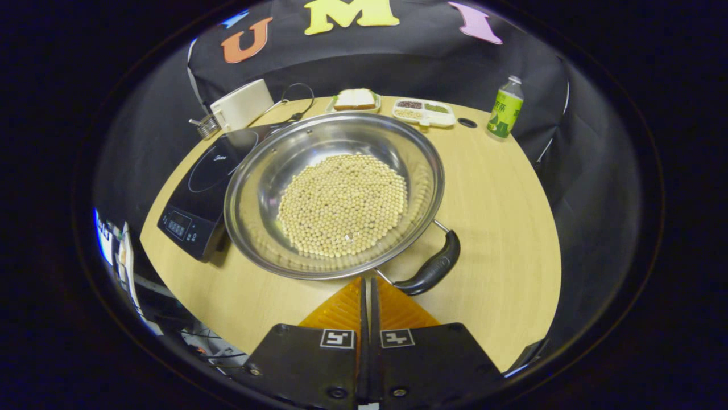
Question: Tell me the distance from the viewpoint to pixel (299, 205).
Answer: In camera coordinates, pixel (299, 205) has a depth of 233 mm.

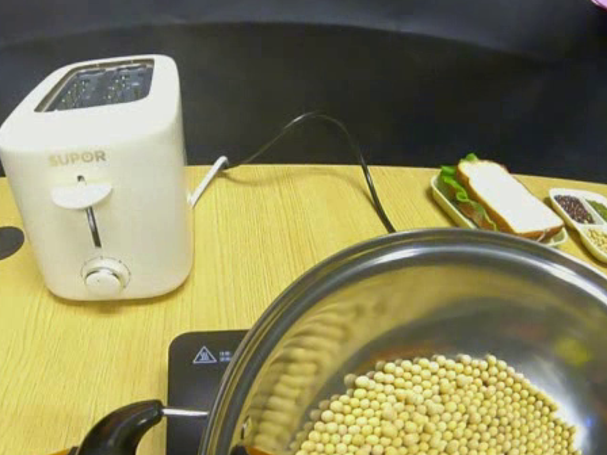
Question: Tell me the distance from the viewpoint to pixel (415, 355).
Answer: In camera coordinates, pixel (415, 355) has a depth of 241 mm.

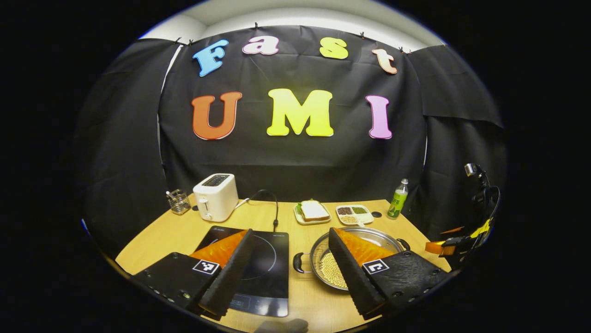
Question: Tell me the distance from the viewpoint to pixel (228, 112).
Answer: In camera coordinates, pixel (228, 112) has a depth of 676 mm.

